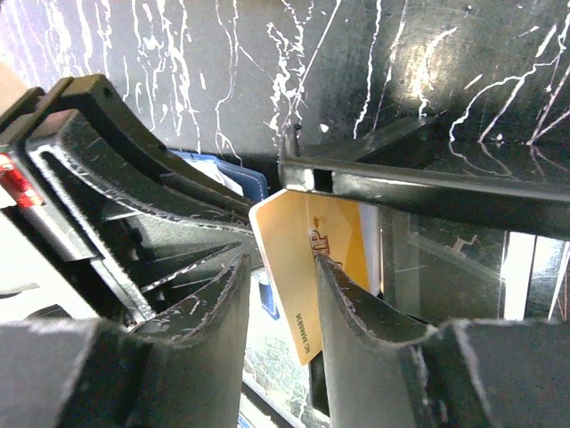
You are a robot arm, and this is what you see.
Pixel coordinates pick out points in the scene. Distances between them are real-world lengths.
point column 411, row 138 to point column 481, row 201 dist: 58 mm
viewer distance to point column 9, row 201: 106 mm
distance between point column 407, row 285 and point column 333, row 320: 112 mm
line length point column 9, row 201 to point column 178, row 225: 58 mm
closer: point column 411, row 138 or point column 407, row 285: Point column 411, row 138
point column 178, row 225 depth from viewpoint: 149 mm
lens-to-point column 474, row 149 distance: 134 mm
depth of point column 333, row 320: 94 mm
